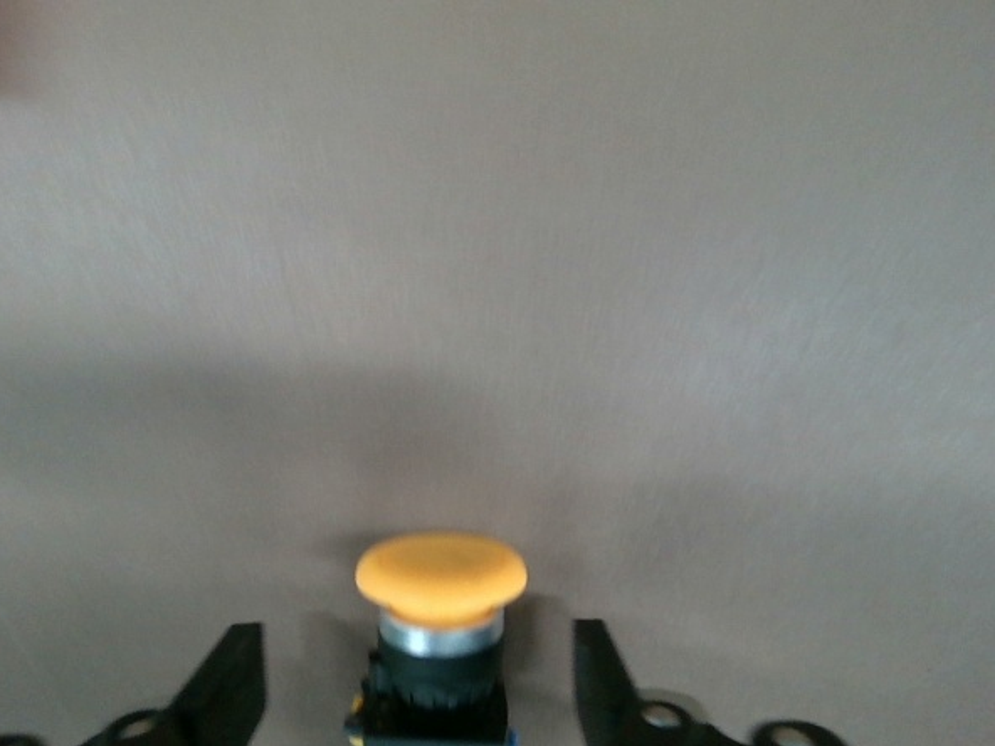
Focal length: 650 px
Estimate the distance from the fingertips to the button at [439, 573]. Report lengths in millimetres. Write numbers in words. Thirty millimetres.
